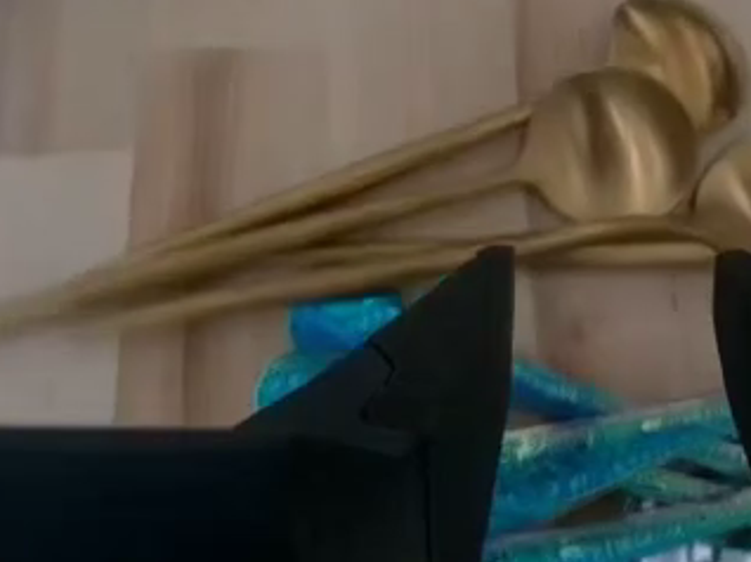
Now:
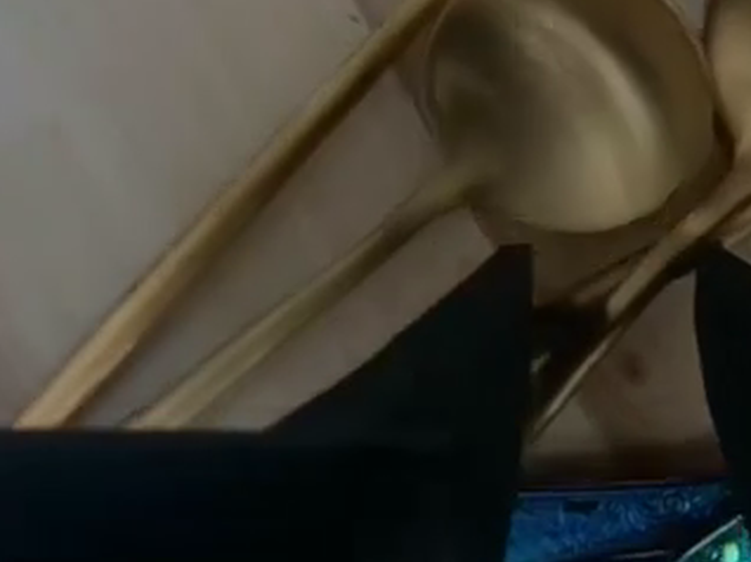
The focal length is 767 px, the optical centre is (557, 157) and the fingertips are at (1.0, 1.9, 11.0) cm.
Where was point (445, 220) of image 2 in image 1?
[508, 194]
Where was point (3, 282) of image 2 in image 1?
[250, 136]
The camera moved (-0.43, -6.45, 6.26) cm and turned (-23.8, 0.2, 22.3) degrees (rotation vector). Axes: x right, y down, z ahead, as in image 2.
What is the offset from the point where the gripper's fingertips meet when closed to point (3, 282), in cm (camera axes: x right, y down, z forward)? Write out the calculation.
In image 1: (250, 136)
Lens distortion: small
Corrected for the turn = (250, 136) rotated by (23.8, -0.2, -22.3) degrees = (178, -63)
Disparity in y = -63 - 282 = -345 px
Pixels from centre = -63 - 157 = -220 px
Depth = (focal length * move down - pixels from centre * move ahead) / disparity = (767 * (-6.45) - (-220) * 6.26) / (-345) = (-4947.15 - (-1377.2)) / (-345) = -3569.95 / (-345) = 10.3 cm
Right of the camera = (x - centre x) * depth / focal length = (3 - 557) * 10.3 / 767 = -7.4 cm
Down from the camera = (y - centre y) * depth / focal length = (282 - 157) * 10.3 / 767 = 1.7 cm
From the fingertips = (right, down, depth) - fingertips = (-7.4, 1.7, 10.3) - (1.0, 1.9, 11.0) = (-8.4, -0.2, -0.7) cm
Between the fingers? no
